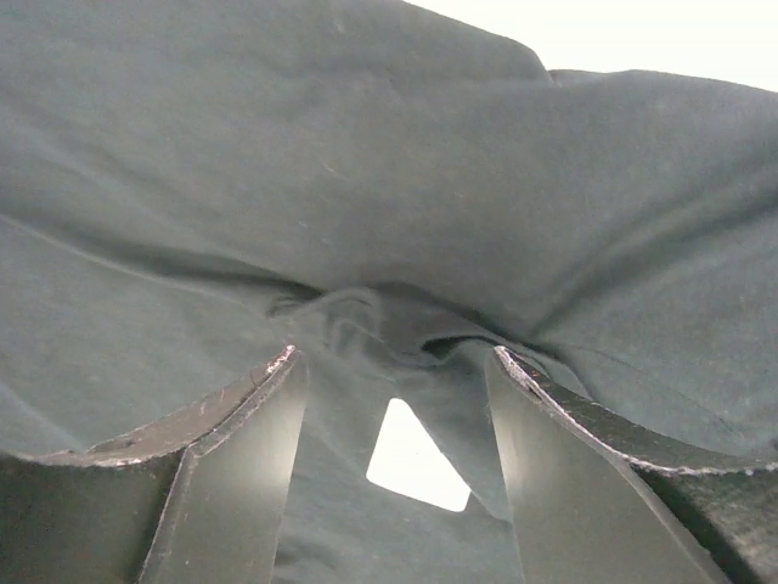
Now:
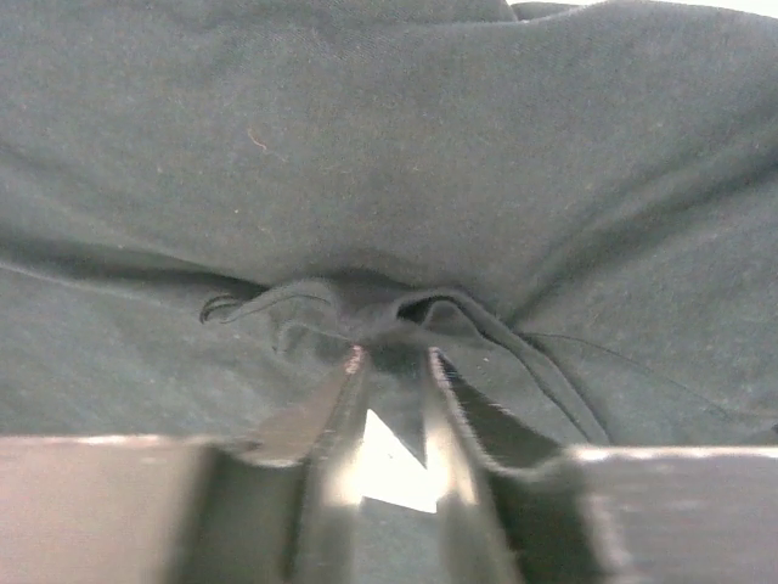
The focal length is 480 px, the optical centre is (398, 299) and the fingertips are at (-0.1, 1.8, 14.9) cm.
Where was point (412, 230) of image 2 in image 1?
[453, 248]
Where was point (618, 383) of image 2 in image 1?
[629, 393]
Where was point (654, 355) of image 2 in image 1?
[662, 368]
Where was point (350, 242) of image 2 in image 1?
[400, 256]
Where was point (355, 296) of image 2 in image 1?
[398, 304]
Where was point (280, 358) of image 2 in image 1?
[331, 353]
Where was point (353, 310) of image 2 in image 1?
[395, 317]
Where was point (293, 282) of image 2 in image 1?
[348, 288]
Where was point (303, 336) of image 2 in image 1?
[354, 335]
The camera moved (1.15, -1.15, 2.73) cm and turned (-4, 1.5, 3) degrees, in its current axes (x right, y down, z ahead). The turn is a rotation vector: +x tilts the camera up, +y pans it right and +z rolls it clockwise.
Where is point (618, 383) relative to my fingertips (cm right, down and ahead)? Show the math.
Match in image 1: (629, 393)
Lens distortion: small
Corrected for the turn = (629, 393) rotated by (4, -1.5, -3) degrees = (615, 346)
Shift in y = 346 − 383 = -37 px
Pixels from centre = 346 − 299 = 47 px
Depth = (focal length × move down − pixels from centre × move ahead) / shift = (480 × (-1.15) − 47 × 2.73) / (-37) = (-552 − 128.31) / (-37) = -680.31 / (-37) = 18.4 cm
Right of the camera = (x − centre x) × depth / focal length = (618 − 398) × 18.4 / 480 = 8.4 cm
Down from the camera = (y − centre y) × depth / focal length = (383 − 299) × 18.4 / 480 = 3.2 cm
Offset = (right, down, depth) − fingertips = (8.4, 3.2, 18.4) − (-0.1, 1.8, 14.9) = (8.5, 1.4, 3.5) cm
Between the fingers? no
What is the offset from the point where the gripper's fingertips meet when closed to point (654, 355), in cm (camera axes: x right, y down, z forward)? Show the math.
Match in image 1: (662, 368)
Lens distortion: small
Corrected for the turn = (662, 368) rotated by (4, -1.5, -3) degrees = (647, 320)
Shift in y = 320 − 355 = -35 px
Pixels from centre = 320 − 299 = 21 px
Depth = (focal length × move down − pixels from centre × move ahead) / shift = (480 × (-1.15) − 21 × 2.73) / (-35) = (-552 − 57.33) / (-35) = -609.33 / (-35) = 17.4 cm
Right of the camera = (x − centre x) × depth / focal length = (654 − 398) × 17.4 / 480 = 9.3 cm
Down from the camera = (y − centre y) × depth / focal length = (355 − 299) × 17.4 / 480 = 2.0 cm
Offset = (right, down, depth) − fingertips = (9.3, 2.0, 17.4) − (-0.1, 1.8, 14.9) = (9.4, 0.2, 2.5) cm
Between the fingers? no
